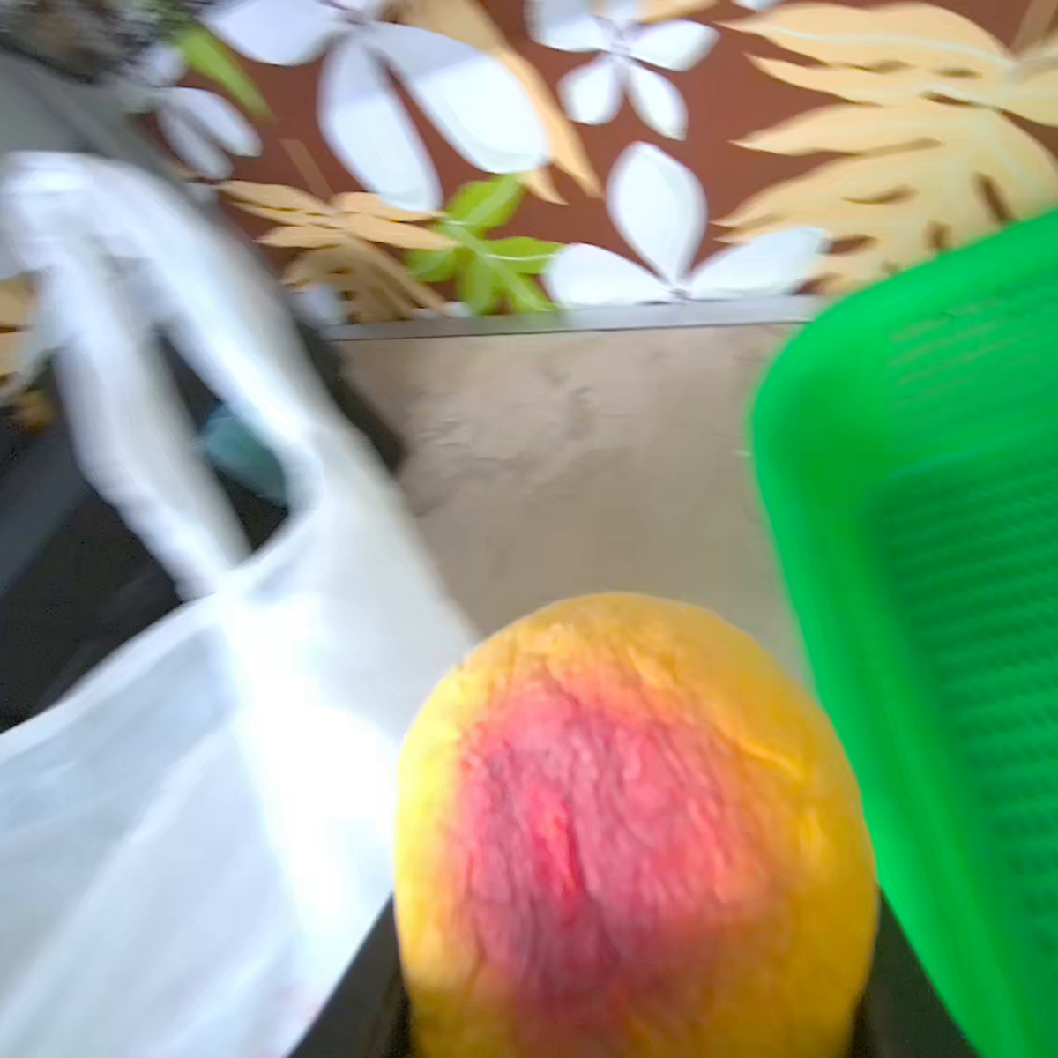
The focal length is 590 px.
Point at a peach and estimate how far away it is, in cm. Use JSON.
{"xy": [634, 824], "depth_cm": 6.2}
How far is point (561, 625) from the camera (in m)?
0.074
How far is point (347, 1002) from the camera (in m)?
0.060
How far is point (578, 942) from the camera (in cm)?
5.9
